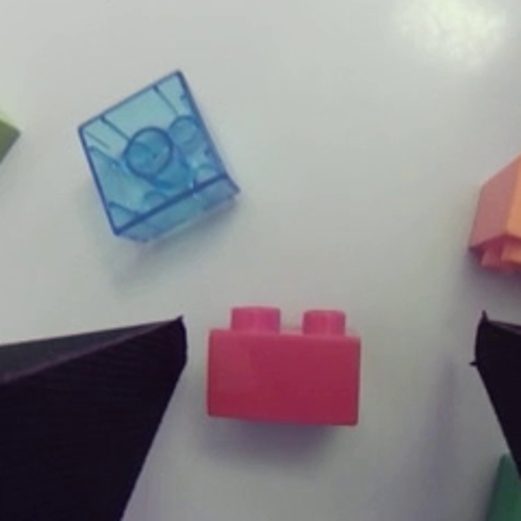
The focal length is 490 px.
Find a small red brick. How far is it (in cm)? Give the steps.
Pixel: (285, 367)
Endpoints: (206, 362), (358, 369)
Size in the image = √((358 − 206)² + (369 − 362)²) = 152 px
Actual size ≈ 3.1 cm
Distance = focal length × actual size ÷ size in the image = 490 × 3.1 ÷ 152 = 10.0 cm
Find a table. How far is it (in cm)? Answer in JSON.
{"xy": [372, 46], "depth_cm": 14.1}
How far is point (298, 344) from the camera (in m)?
0.096
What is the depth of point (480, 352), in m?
0.106
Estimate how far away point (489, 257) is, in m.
0.119
